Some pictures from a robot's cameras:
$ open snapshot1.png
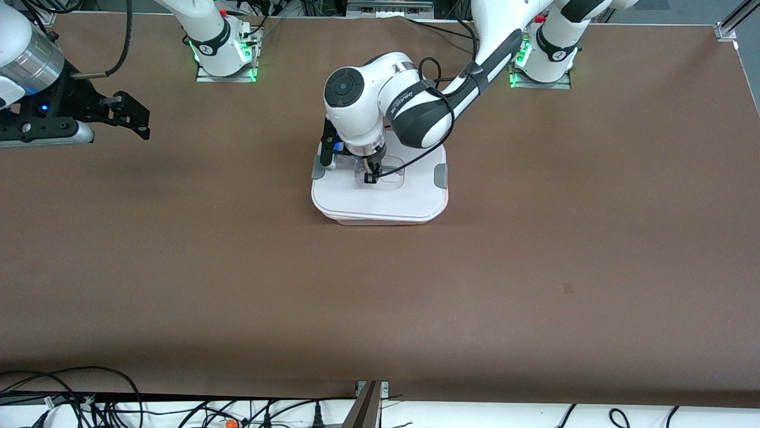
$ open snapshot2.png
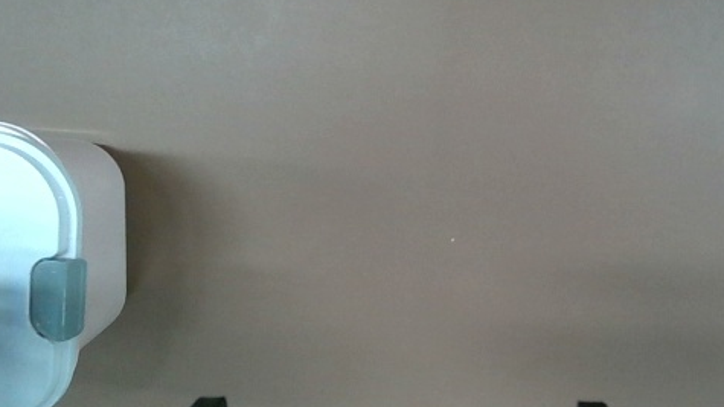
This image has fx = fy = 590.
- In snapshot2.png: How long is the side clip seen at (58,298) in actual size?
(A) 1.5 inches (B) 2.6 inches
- B
